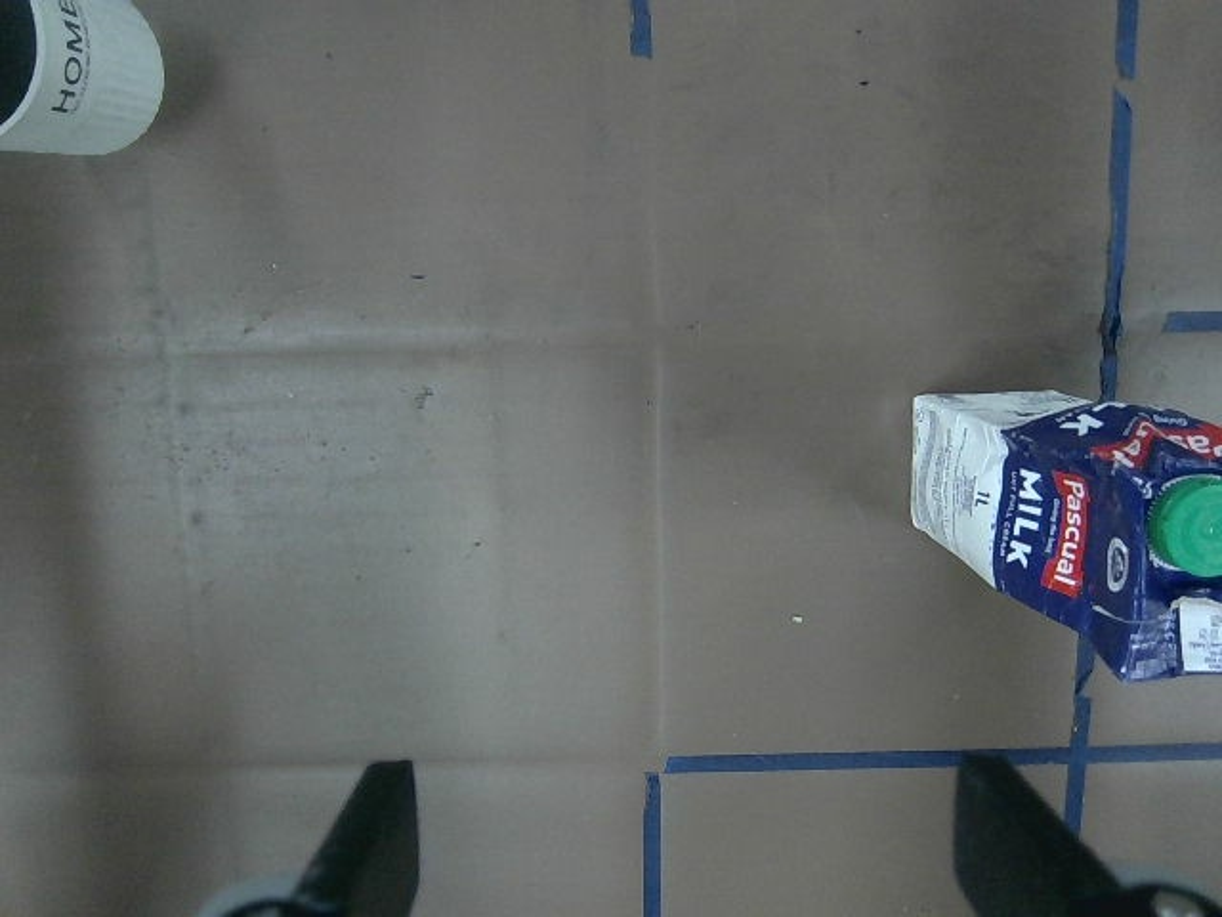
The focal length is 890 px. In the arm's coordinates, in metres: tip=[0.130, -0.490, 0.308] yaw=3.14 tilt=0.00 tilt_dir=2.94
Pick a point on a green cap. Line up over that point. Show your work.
Green cap: pixel (1186, 514)
Going straight down, the gripper lands at: (641, 510)
Gap right in the picture: about 0.165 m
Gap up in the picture: about 0.025 m
Picture right, in the arm's axes = (cos(yaw), sin(yaw)) = (cos(3.14), sin(3.14)) = (-1.000, 0.002)
Picture up, in the arm's axes = (-sin(yaw), cos(yaw)) = (-0.002, -1.000)
Move = gap right * picture right + gap up * picture up = 0.165 * (-1.000, 0.002) + 0.025 * (-0.002, -1.000) = (-0.165, -0.025) m
Goal = tip + move = (0.130, -0.490) + (-0.165, -0.025) = (-0.035, -0.515) m
Distance to move = sqrt((-0.165)^2 + (-0.025)^2) = 0.167 m
Lined up already (within 0.02 m)? 0.167 >= 0.02, so no
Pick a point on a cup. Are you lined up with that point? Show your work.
Cup: pixel (83, 77)
Going straight down, the gripper lands at: (641, 510)
Gap right in the picture: about -0.225 m
Gap up in the picture: about 0.198 m
Picture right, in the arm's axes = (cos(yaw), sin(yaw)) = (cos(3.14), sin(3.14)) = (-1.000, 0.002)
Picture up, in the arm's axes = (-sin(yaw), cos(yaw)) = (-0.002, -1.000)
Move = gap right * picture right + gap up * picture up = -0.225 * (-1.000, 0.002) + 0.198 * (-0.002, -1.000) = (0.225, -0.198) m
Goal = tip + move = (0.130, -0.490) + (0.225, -0.198) = (0.355, -0.688) m
Distance to move = sqrt(0.225^2 + (-0.198)^2) = 0.300 m
Lined up (within 0.02 m)? 0.300 >= 0.02, so no
